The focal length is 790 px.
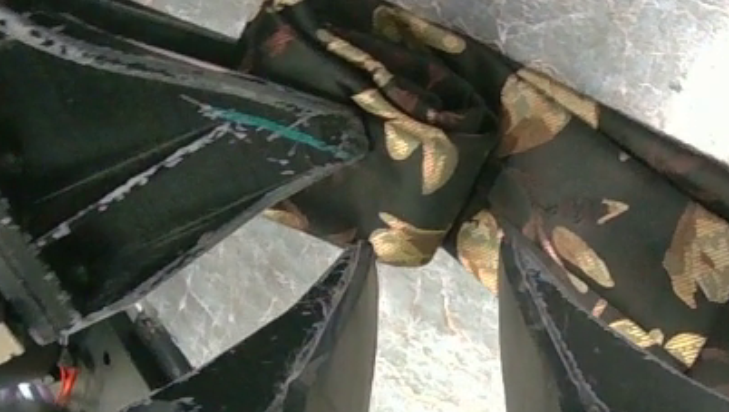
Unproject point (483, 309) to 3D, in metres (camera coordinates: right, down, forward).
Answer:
(0.035, 0.030, 0.227)

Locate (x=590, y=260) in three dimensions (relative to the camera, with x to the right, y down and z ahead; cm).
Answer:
(5.5, 1.3, 18.7)

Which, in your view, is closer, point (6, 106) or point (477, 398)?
point (6, 106)

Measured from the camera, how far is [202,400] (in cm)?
8.0

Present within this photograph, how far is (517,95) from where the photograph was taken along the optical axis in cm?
20.2

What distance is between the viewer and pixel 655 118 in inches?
7.23

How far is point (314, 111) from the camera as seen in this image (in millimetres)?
187

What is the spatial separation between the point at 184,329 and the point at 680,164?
223 millimetres

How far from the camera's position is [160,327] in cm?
34.6

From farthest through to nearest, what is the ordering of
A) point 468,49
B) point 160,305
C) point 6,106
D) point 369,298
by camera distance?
point 160,305 → point 468,49 → point 6,106 → point 369,298

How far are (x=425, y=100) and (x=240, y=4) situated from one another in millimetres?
121

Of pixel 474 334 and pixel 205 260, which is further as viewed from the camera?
pixel 205 260

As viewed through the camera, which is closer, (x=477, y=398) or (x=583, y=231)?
(x=583, y=231)

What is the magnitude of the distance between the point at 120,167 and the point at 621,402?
0.13 metres

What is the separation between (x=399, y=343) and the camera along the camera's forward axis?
251 millimetres

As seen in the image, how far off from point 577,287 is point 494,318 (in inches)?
1.59

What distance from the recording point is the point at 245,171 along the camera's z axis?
18.9 cm

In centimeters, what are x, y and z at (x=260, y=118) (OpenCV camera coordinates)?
(-2.3, -2.0, 18.4)

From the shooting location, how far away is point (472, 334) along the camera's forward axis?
230mm

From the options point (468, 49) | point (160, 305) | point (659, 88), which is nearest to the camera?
point (659, 88)

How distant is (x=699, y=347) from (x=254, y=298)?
0.17 metres

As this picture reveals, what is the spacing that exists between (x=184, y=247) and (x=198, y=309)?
14.5 cm

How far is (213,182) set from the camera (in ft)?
0.61
